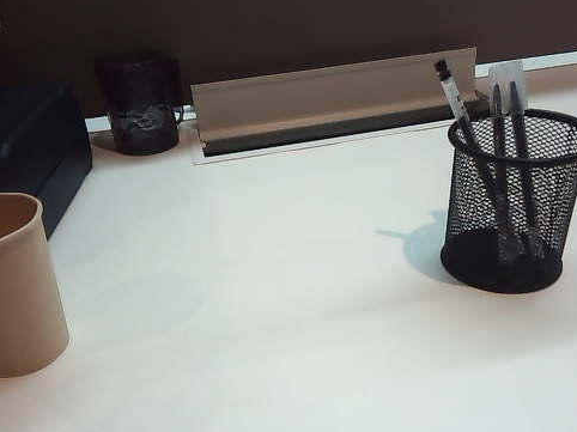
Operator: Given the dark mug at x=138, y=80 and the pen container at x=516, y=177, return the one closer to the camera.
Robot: The pen container.
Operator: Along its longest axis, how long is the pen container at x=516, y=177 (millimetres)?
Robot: 125 mm.
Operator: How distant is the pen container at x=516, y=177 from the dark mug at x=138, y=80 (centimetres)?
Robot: 43 cm.
